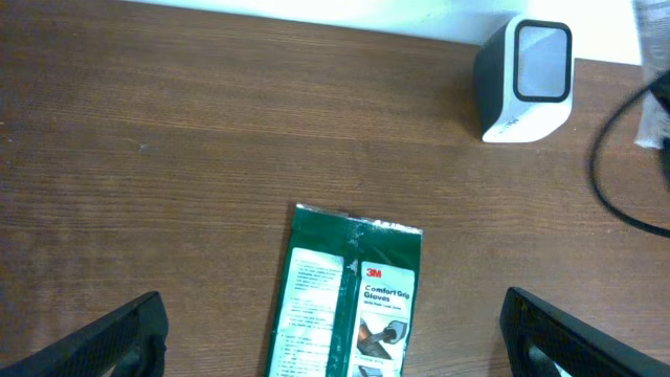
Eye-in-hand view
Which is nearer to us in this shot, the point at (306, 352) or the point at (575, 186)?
The point at (306, 352).
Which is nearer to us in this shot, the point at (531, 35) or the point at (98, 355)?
The point at (98, 355).
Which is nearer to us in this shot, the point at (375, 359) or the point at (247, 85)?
The point at (375, 359).
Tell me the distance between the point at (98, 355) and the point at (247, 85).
~347 mm.
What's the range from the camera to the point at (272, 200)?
~351 mm.
